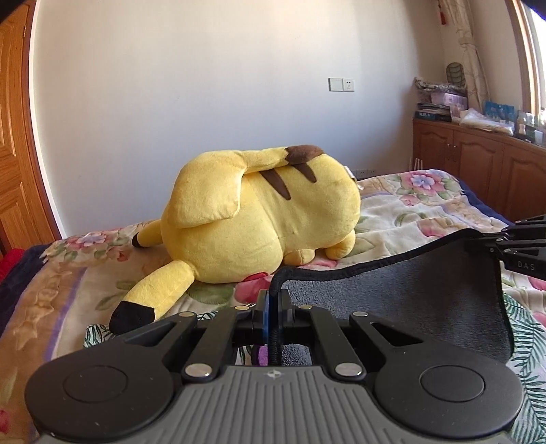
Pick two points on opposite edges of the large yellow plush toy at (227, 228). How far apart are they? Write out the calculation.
Physical span ≈ 22.8 cm
Opposite edges: (202, 153), (244, 278)
Span in pixels = √((244 - 202)² + (278 - 153)²) = 132 px
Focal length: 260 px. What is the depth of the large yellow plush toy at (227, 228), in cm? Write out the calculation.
Depth = focal length × physical span / span in pixels = 260 × 22.8 / 132 = 44.9 cm
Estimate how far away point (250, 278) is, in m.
0.435
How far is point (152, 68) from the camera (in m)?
1.027
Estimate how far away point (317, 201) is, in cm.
44.8
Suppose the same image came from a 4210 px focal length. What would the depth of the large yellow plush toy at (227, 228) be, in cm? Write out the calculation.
Depth = focal length × physical span / span in pixels = 4210 × 22.8 / 132 = 727.2 cm
